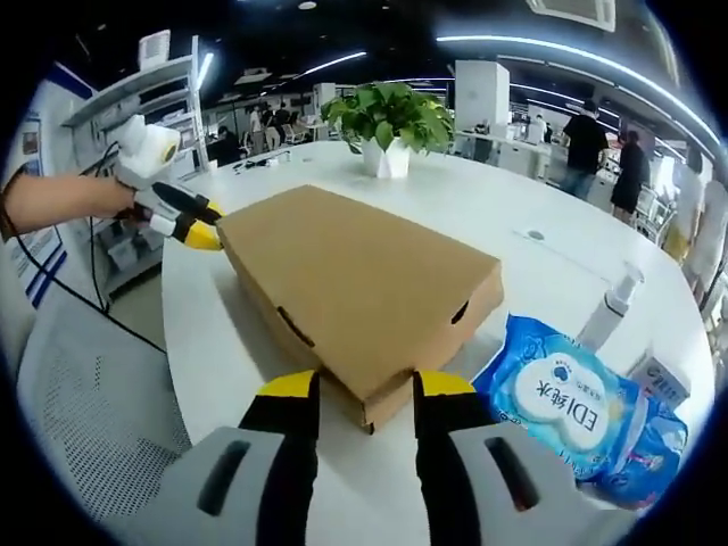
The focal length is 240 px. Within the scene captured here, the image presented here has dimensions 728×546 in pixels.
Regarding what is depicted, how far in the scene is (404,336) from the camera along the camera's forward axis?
0.119 metres

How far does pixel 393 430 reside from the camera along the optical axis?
156mm

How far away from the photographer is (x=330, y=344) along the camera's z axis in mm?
116

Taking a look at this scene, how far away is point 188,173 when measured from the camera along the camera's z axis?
5.280 feet

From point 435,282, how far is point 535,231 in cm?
41.1

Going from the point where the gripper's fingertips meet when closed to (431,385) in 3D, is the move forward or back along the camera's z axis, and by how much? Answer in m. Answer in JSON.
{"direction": "back", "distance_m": 0.035}

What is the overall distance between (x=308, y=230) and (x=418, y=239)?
0.097 m

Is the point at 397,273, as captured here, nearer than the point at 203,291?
Yes

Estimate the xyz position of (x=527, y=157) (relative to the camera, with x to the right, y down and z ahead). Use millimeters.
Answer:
(1939, -1329, 2165)

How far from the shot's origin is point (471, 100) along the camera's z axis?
3840mm

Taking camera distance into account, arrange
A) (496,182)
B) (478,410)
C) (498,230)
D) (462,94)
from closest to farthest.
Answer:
1. (478,410)
2. (498,230)
3. (496,182)
4. (462,94)

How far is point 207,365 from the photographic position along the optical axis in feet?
0.652

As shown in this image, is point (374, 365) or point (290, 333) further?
point (290, 333)

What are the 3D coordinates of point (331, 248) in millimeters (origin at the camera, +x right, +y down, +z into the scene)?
(-26, -15, 185)

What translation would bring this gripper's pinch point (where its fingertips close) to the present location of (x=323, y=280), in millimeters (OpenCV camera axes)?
(-39, -48, 27)

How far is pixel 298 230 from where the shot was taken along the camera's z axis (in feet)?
0.699

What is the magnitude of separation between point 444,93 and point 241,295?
6.122m

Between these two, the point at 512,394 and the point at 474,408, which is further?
the point at 512,394

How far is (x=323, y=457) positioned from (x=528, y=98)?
6.765 metres

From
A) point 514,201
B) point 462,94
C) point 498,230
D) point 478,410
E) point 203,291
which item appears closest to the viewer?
point 478,410

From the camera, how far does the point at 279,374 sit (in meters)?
0.199

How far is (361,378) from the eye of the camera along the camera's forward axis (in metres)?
0.102

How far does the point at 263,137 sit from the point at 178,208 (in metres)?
5.526

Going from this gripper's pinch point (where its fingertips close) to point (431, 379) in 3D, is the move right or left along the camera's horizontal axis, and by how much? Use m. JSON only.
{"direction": "right", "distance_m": 0.018}

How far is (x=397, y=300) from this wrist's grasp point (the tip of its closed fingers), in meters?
0.039

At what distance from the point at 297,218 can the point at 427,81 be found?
6.275m

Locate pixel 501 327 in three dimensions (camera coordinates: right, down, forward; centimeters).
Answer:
(15.0, 6.5, 22.9)
